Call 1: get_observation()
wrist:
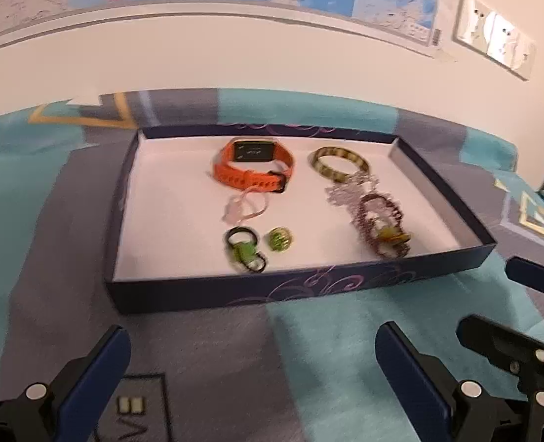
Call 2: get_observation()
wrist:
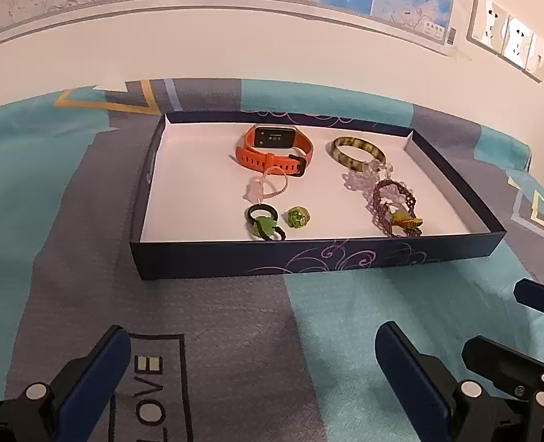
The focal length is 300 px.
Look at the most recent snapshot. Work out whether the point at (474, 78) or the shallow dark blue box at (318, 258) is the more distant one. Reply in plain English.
In terms of distance to the camera, between the point at (474, 78) and the shallow dark blue box at (318, 258) the larger belongs to the point at (474, 78).
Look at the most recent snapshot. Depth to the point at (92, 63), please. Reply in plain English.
Seen from the camera, the point at (92, 63) lies at a depth of 0.296 m.
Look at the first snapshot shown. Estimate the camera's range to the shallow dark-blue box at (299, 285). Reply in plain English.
From where the picture was taken, the shallow dark-blue box at (299, 285) is about 0.170 m away.
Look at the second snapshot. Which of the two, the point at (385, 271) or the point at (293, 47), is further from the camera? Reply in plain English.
Between the point at (385, 271) and the point at (293, 47), the object deeper in the scene is the point at (293, 47).
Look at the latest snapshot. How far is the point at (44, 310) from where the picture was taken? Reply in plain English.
The camera sees the point at (44, 310) at a depth of 0.137 m.
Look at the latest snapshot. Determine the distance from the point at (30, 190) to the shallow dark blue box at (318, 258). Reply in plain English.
The segment joining the point at (30, 190) and the shallow dark blue box at (318, 258) has a length of 0.257 m.
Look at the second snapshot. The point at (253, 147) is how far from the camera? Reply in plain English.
The point at (253, 147) lies at roughly 0.298 m from the camera.
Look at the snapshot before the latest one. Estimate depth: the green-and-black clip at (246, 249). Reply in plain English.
Relative to the camera, the green-and-black clip at (246, 249) sits at a depth of 0.192 m.
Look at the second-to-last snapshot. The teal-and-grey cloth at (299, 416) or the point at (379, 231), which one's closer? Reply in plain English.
Between the point at (379, 231) and the teal-and-grey cloth at (299, 416), the one closer to the camera is the teal-and-grey cloth at (299, 416).
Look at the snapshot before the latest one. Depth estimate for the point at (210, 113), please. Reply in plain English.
The depth at the point at (210, 113) is 0.338 m.
